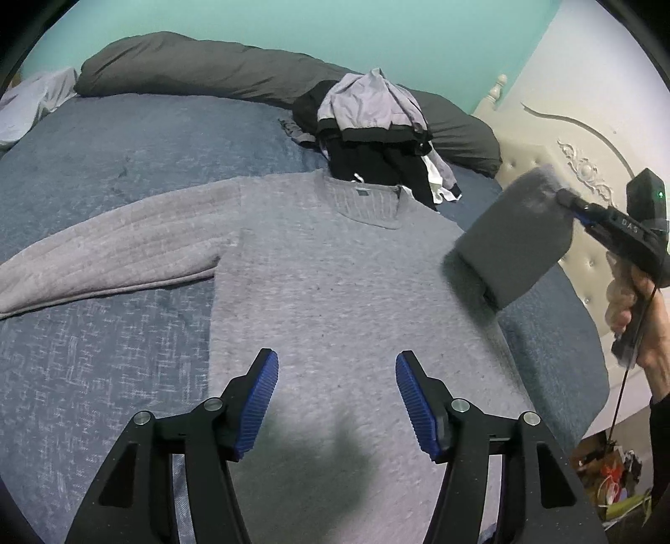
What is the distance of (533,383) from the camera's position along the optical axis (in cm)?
36.0

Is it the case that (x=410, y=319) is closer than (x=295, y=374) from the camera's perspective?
No

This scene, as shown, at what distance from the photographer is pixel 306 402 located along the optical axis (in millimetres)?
233

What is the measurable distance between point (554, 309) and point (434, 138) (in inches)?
29.18

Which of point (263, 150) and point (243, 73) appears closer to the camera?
point (263, 150)

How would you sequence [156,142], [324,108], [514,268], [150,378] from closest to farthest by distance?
[150,378] → [514,268] → [156,142] → [324,108]

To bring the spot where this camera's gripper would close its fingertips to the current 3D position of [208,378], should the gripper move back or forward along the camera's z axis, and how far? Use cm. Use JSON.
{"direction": "forward", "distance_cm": 8.0}

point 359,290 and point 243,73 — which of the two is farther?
point 243,73

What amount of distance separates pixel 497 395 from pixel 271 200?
0.46m

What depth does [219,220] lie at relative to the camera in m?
0.31

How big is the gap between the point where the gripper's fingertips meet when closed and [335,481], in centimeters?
16.2

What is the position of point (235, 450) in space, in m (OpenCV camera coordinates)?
(-0.029, 0.048, 0.060)

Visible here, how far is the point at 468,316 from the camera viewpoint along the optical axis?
15.64 inches

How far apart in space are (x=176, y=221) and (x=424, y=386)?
321 mm

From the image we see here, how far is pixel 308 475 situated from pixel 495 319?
0.41 meters

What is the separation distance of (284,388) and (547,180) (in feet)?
1.19

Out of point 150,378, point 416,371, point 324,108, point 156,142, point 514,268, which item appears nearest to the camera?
point 416,371

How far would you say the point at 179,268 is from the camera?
248 mm

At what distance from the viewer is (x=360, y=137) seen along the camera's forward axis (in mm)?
483

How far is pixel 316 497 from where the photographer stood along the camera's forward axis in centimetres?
17.7

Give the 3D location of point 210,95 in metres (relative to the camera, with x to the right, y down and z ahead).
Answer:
(-0.386, -0.588, 0.571)

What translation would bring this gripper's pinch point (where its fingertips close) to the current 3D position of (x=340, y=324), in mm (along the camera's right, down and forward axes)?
(6, 11, 169)

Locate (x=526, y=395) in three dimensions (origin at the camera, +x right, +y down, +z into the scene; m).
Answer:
(0.336, 0.192, 0.331)

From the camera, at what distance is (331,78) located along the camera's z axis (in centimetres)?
67.7

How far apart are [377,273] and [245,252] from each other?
0.19 meters

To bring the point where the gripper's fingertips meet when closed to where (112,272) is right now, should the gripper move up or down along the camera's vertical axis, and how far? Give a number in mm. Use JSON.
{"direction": "up", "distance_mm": 49}

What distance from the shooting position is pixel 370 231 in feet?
1.36
